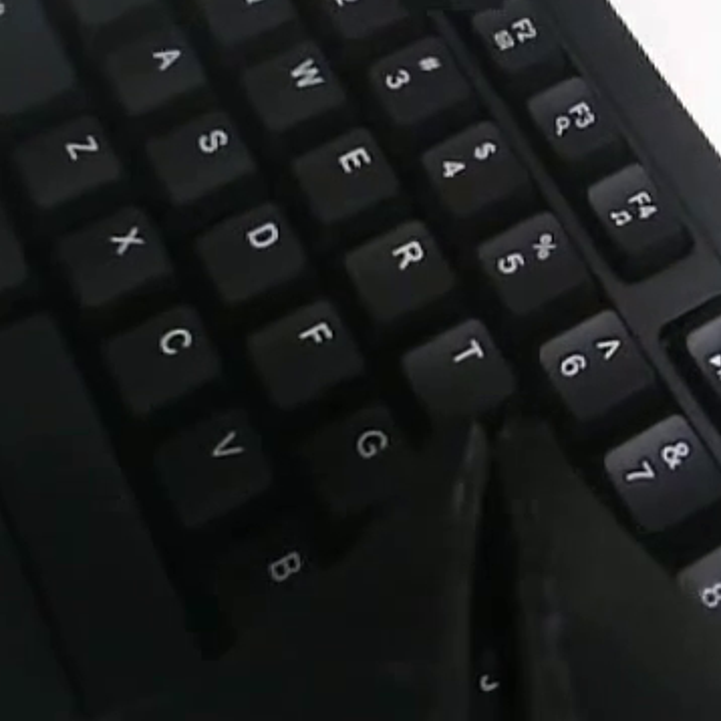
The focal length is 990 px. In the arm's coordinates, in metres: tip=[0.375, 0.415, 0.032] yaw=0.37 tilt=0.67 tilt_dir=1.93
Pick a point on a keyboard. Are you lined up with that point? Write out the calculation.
Keyboard: at (200, 220)
Going straight down, the gripper lands at: (479, 551)
Gap right in the image ≈ -0.046 m
Gap up in the image ≈ 0.050 m
Image right, in the arm's axes = (cos(yaw), sin(yaw)) = (cos(0.37), sin(0.37)) = (0.932, 0.362)
Image up, in the arm's axes = (-sin(yaw), cos(yaw)) = (-0.362, 0.932)
Move = gap right * image right + gap up * image up = -0.046 * (0.932, 0.362) + 0.050 * (-0.362, 0.932) = (-0.061, 0.030) m
New position = tip + move = (0.375, 0.415) + (-0.061, 0.030) = (0.314, 0.445) m
Length of the move = sqrt((-0.061)^2 + 0.030^2) = 0.068 m
Lined up (within 0.02 m)? 0.068 >= 0.02, so no
